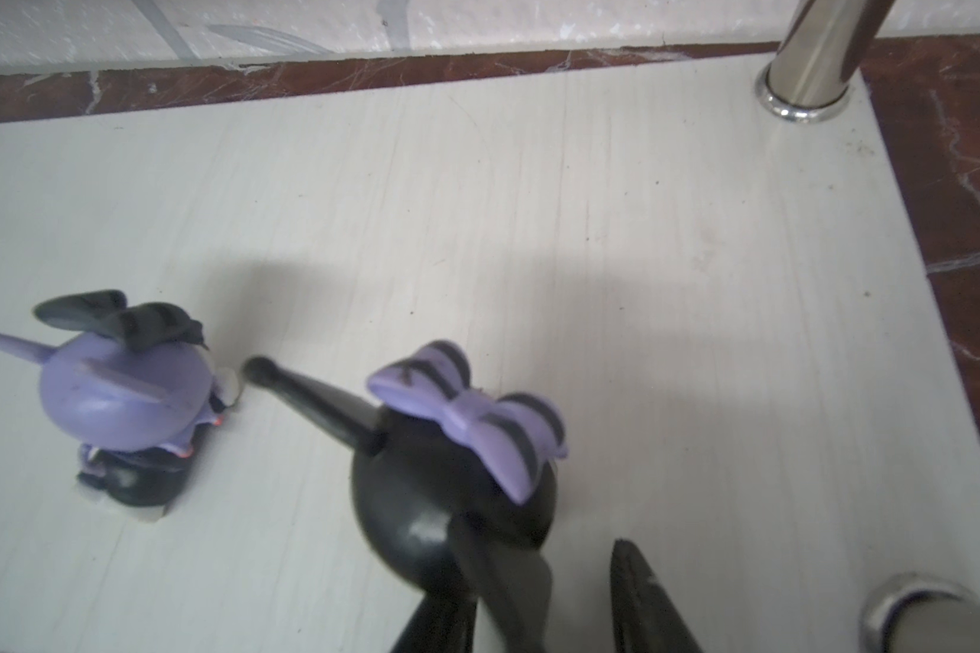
[request] Which side of the purple toy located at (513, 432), right or left from the camera's view, can a gripper come in from sideways with no risk of bumping the purple figurine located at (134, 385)?
[reply] right
[request] Someone behind the camera has a finger on the purple toy. Should I tell them to slide it left or right to reach the purple figurine?
[reply] left
[request] To stretch a string straight from the camera to one object, which needs the longer string, the purple figurine or the purple toy?
[reply] the purple figurine
